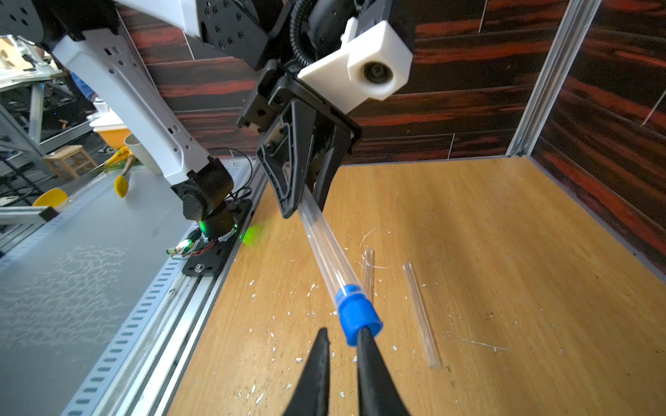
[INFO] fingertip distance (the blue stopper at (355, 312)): 12 mm
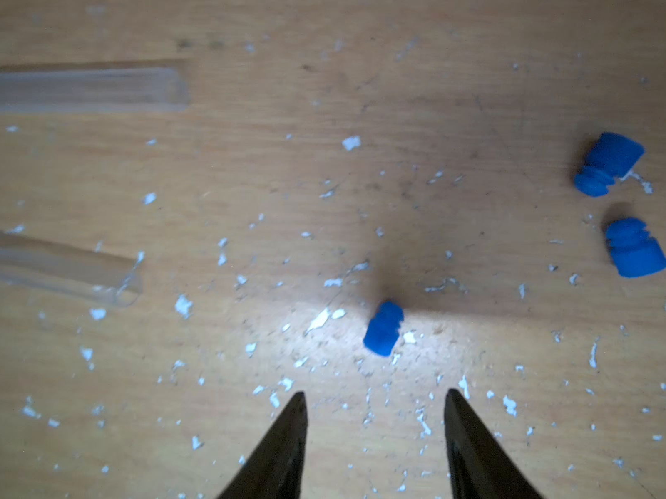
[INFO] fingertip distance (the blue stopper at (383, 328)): 37 mm
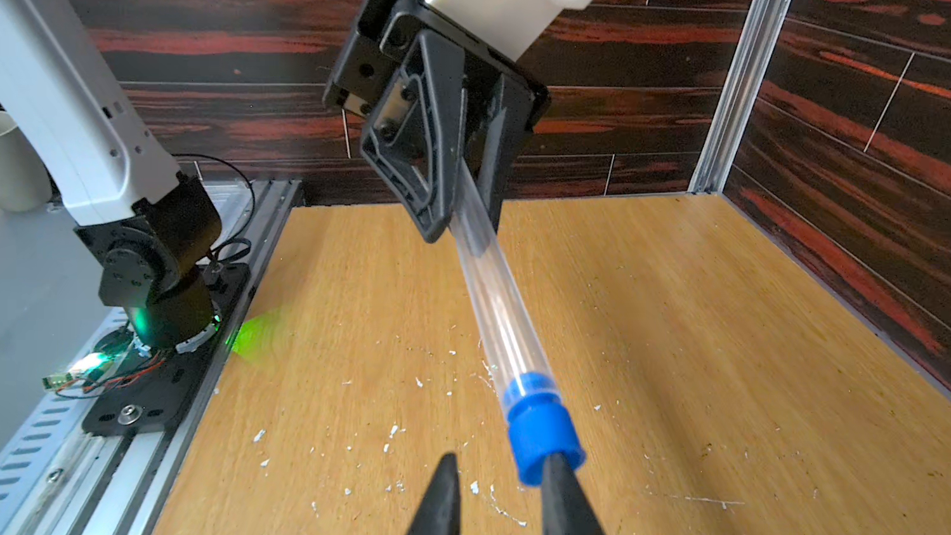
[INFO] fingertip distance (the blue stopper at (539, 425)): 14 mm
